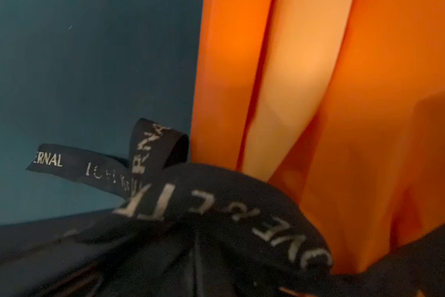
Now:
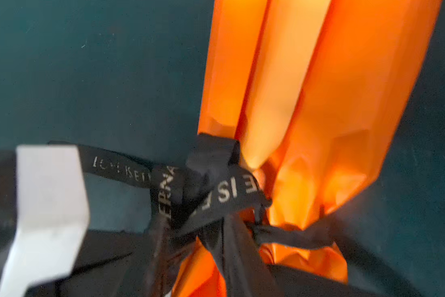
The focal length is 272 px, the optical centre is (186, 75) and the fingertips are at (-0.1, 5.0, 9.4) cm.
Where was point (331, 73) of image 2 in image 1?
out of view
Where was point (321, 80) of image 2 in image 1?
[385, 0]
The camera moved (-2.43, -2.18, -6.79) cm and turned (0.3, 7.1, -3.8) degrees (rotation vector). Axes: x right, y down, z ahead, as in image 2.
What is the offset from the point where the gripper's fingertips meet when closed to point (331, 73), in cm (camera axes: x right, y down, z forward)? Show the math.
Same point in image 1: out of view, so can't triangulate
Estimated depth ≈ 15.9 cm
Right of the camera = (x − centre x) × depth ÷ focal length = (331 − 186) × 15.9 ÷ 272 = 8.5 cm
Down from the camera = (y − centre y) × depth ÷ focal length = (73 − 75) × 15.9 ÷ 272 = -0.1 cm
From the fingertips = (right, down, depth) − fingertips = (8.5, -0.1, 15.9) − (-0.1, 5.0, 9.4) = (8.6, -5.1, 6.5) cm
Is that point where the fingertips would close? no
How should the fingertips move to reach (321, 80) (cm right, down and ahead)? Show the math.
Same point in image 1: (385, 0)
Lens distortion: small
Without the rotation = (385, 0) rotated by (-0.3, -7.1, 3.8) degrees = (341, 18)
Shift in y = 18 − 80 = -62 px
Pixels from centre = 18 − 75 = -57 px
Depth = (focal length × move down − pixels from centre × move ahead) ÷ shift = (272 × (-2.18) − (-57) × (-6.79)) ÷ (-62) = (-592.96 − 387.03) ÷ (-62) = -979.99 ÷ (-62) = 15.8 cm
Right of the camera = (x − centre x) × depth ÷ focal length = (321 − 186) × 15.8 ÷ 272 = 7.8 cm
Down from the camera = (y − centre y) × depth ÷ focal length = (80 − 75) × 15.8 ÷ 272 = 0.3 cm
From the fingertips = (right, down, depth) − fingertips = (7.8, 0.3, 15.8) − (-0.1, 5.0, 9.4) = (7.9, -4.7, 6.4) cm
Is that point where the fingertips would close? no
